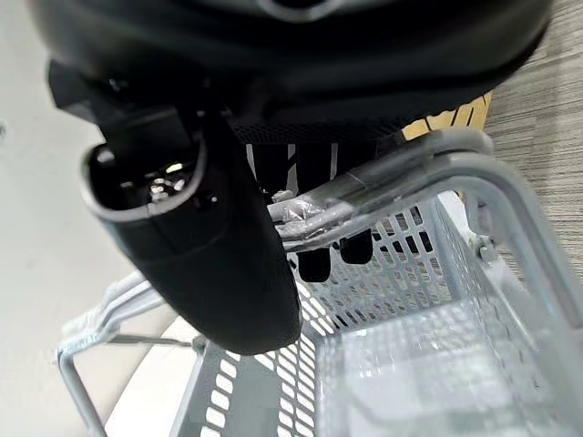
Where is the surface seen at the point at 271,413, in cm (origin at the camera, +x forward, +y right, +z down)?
(28.2, -1.9, 19.2)

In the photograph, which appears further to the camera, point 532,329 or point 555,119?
point 555,119

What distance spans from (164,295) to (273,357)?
29.1cm

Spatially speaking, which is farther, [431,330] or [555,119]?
[555,119]

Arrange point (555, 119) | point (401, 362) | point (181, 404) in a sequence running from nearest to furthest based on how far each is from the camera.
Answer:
point (181, 404) < point (401, 362) < point (555, 119)

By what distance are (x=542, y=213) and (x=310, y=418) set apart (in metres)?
0.33

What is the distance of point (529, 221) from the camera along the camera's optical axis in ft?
0.26

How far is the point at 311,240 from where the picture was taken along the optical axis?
3.45 inches

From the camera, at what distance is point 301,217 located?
0.289 feet

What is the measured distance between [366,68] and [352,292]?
330 mm

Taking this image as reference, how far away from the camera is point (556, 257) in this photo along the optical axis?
82 mm

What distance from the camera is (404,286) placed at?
323 millimetres

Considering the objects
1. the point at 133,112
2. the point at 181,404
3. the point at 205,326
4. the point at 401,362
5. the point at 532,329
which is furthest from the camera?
the point at 401,362

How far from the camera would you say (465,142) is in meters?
0.08

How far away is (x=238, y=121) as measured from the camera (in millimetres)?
60

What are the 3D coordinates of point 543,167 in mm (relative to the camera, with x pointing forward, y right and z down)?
(842, 779, -184)

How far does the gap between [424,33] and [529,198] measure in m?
0.06

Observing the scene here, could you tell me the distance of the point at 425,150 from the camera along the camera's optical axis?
3.14 inches

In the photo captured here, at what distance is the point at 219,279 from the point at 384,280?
30.3 cm

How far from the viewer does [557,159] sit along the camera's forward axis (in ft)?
2.72

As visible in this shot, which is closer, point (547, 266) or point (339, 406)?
point (547, 266)

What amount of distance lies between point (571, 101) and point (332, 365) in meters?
1.22

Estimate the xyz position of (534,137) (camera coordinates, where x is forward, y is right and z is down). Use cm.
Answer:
(92.2, 82.1, -30.3)
